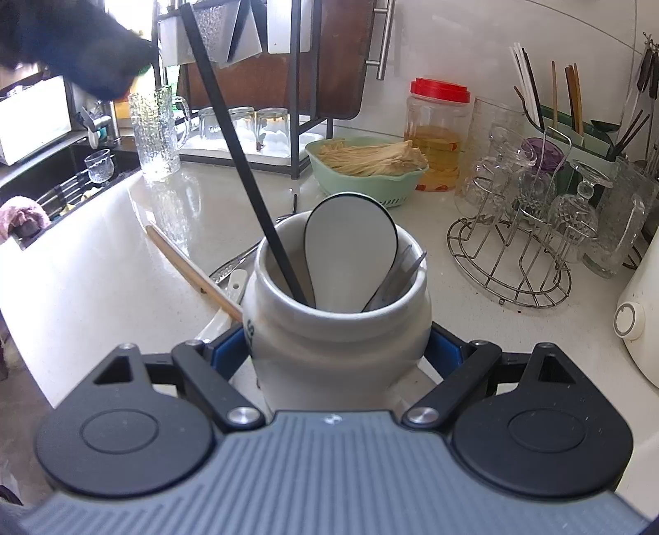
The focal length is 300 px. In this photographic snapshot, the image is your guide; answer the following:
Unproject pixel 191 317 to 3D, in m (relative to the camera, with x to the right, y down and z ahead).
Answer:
(-0.124, 0.056, 0.241)

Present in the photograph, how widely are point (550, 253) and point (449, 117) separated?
235 mm

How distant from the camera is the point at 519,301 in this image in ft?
0.87

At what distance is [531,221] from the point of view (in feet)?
1.05

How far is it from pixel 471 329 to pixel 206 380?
235mm

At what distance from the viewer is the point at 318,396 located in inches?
3.74

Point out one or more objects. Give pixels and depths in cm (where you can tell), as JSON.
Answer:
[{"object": "long black chopstick", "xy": [231, 144]}, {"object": "wooden chopstick", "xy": [190, 268], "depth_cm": 27.8}, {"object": "green bowl", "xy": [367, 181], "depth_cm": 32.3}, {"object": "pale countertop", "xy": [103, 264], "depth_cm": 28.3}, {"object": "white rice paddle", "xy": [350, 251], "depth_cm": 12.3}, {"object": "white ceramic crock", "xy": [336, 325], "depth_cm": 8.4}]

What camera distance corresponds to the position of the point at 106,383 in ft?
0.20

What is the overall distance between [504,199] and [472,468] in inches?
13.36

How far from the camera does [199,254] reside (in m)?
0.31

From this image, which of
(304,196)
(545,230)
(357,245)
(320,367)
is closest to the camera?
(320,367)

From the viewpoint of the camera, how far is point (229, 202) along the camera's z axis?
39.1cm

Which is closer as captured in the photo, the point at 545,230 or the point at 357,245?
the point at 357,245

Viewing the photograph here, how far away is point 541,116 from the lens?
1.028 ft

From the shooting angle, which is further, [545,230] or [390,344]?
[545,230]

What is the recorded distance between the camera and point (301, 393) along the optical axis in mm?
97

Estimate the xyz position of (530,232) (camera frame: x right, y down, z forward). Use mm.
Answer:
(259, -26, 341)

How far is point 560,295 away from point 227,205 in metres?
0.43
